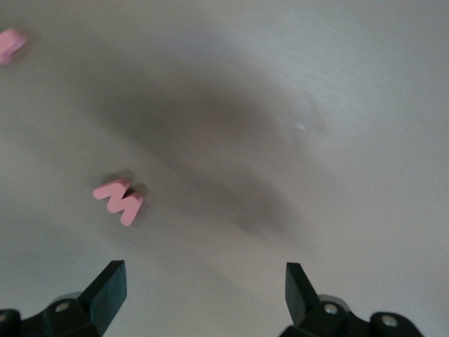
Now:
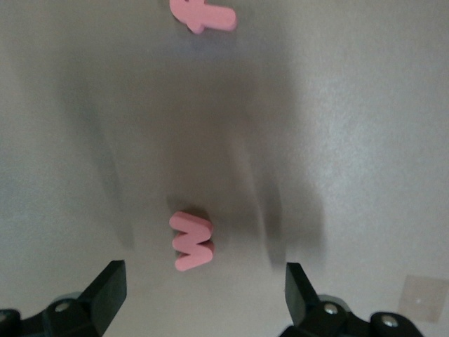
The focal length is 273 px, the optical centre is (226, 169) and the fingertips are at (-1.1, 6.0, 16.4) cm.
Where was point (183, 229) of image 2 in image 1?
[106, 195]
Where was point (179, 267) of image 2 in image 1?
[126, 223]
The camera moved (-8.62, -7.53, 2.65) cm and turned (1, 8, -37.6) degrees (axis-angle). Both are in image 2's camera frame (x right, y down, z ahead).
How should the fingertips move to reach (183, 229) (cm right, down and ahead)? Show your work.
Same point in image 1: (106, 195)
Lens distortion: small
Without the rotation = (106, 195) rotated by (-1, -8, 37.6) degrees = (68, 104)
Shift in y = 104 − 229 = -125 px
Pixels from centre = 104 − 169 = -65 px
Depth = (focal length × move down − pixels from centre × move ahead) / shift = (273 × (-7.53) − (-65) × 2.65) / (-125) = (-2055.69 − (-172.25)) / (-125) = -1883.44 / (-125) = 15.1 cm
Right of the camera = (x − centre x) × depth / focal length = (183 − 226) × 15.1 / 273 = -2.4 cm
Down from the camera = (y − centre y) × depth / focal length = (229 − 169) × 15.1 / 273 = 3.3 cm
From the fingertips = (right, down, depth) − fingertips = (-2.4, 3.3, 15.1) − (-1.1, 6.0, 16.4) = (-1.3, -2.7, -1.3) cm
Is that point where the fingertips would close? no
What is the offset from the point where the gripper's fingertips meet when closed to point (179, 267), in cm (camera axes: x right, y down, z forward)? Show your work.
Same point in image 1: (126, 223)
Lens distortion: small
Without the rotation = (126, 223) rotated by (-1, -8, 37.6) degrees = (67, 141)
Shift in y = 141 − 267 = -126 px
Pixels from centre = 141 − 169 = -28 px
Depth = (focal length × move down − pixels from centre × move ahead) / shift = (273 × (-7.53) − (-28) × 2.65) / (-126) = (-2055.69 − (-74.2)) / (-126) = -1981.49 / (-126) = 15.7 cm
Right of the camera = (x − centre x) × depth / focal length = (179 − 226) × 15.7 / 273 = -2.7 cm
Down from the camera = (y − centre y) × depth / focal length = (267 − 169) × 15.7 / 273 = 5.6 cm
From the fingertips = (right, down, depth) − fingertips = (-2.7, 5.6, 15.7) − (-1.1, 6.0, 16.4) = (-1.6, -0.4, -0.7) cm
Is that point where the fingertips would close? yes
